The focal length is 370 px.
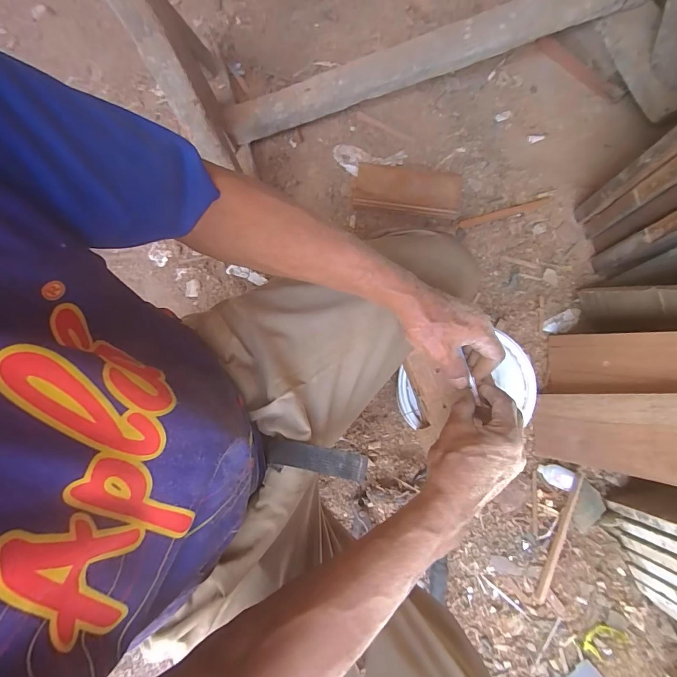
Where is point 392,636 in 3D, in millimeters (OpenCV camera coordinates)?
(52, 288, 360)

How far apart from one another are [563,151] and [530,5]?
280 millimetres

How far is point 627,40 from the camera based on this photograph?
0.752 meters

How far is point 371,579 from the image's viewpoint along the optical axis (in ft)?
0.985

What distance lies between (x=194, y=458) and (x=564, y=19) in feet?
3.231

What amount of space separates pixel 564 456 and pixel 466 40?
0.784 metres

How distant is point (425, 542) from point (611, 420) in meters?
0.379

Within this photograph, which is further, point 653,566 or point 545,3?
point 545,3

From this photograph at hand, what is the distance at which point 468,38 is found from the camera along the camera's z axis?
722mm

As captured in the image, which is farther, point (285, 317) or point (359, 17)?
point (359, 17)

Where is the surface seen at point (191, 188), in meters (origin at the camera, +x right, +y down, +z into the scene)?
(-0.117, -0.120, 0.296)

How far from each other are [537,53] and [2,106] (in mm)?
1033

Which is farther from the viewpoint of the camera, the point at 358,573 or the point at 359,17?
the point at 359,17

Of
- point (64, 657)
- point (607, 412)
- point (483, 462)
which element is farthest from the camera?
point (607, 412)

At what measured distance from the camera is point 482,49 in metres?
0.720

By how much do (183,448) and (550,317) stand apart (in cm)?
69.2

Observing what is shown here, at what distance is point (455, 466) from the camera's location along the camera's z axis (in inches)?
13.50

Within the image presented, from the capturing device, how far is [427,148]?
31.35 inches

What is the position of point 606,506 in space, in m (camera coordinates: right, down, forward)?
(0.451, 0.282, 0.626)

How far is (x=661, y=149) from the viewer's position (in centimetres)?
54.8

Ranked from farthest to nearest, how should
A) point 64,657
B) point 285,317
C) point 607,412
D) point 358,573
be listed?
point 607,412, point 285,317, point 358,573, point 64,657

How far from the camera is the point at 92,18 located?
0.991 metres

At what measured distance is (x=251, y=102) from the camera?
72.4 centimetres
